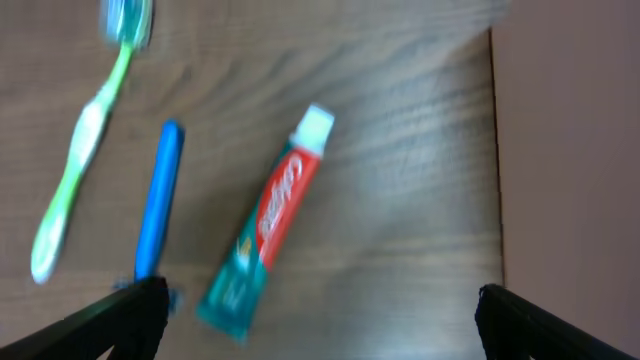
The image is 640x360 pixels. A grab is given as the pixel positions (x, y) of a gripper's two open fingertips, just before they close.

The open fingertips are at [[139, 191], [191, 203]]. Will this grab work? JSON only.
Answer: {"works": true}

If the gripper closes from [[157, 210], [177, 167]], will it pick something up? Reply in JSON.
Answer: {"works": false, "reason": "too_narrow"}

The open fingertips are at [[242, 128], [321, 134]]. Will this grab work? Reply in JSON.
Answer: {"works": false, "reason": "finger_hits_object"}

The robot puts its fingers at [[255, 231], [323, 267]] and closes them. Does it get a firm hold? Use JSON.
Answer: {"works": false, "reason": "finger_hits_object"}

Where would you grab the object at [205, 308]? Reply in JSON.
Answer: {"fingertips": [[236, 205], [302, 244]]}

